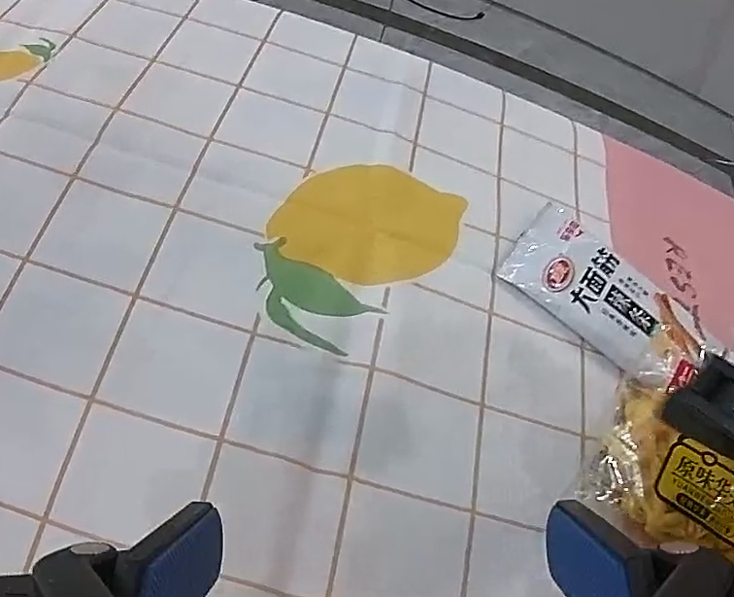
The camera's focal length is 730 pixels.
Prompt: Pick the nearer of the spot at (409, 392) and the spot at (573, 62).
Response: The spot at (409, 392).

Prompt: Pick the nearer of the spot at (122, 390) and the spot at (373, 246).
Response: The spot at (122, 390).

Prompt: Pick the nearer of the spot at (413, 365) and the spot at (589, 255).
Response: The spot at (413, 365).

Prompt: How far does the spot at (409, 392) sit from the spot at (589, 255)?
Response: 12.9 centimetres.

